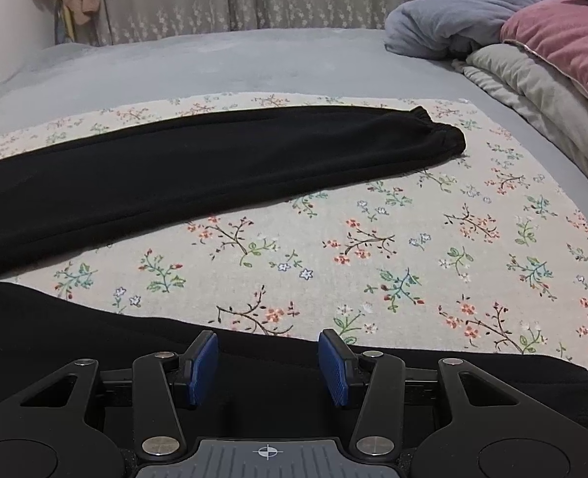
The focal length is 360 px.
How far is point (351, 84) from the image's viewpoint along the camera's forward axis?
591 mm

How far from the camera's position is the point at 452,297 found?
0.760 ft

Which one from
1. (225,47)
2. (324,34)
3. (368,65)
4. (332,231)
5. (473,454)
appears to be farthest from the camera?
(324,34)

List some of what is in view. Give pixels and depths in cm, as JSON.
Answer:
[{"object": "elastic cuff", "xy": [440, 131], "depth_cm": 38.7}]

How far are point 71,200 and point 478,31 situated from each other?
786 millimetres

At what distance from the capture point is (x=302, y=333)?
0.213 m

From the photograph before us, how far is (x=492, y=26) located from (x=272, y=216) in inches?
26.45

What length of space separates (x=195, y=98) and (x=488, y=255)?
46.9 cm

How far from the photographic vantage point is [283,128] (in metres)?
0.398

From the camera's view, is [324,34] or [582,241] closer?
[582,241]

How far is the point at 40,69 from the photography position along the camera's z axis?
942 millimetres

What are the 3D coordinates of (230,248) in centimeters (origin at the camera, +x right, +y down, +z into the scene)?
(-4.7, 0.7, 27.0)

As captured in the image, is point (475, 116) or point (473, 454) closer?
point (473, 454)

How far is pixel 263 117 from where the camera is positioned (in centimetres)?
43.3

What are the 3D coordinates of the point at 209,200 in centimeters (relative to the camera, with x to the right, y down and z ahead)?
(-6.9, -3.2, 29.8)

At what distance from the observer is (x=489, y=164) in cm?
37.5

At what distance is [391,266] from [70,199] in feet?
0.953

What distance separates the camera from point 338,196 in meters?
0.317
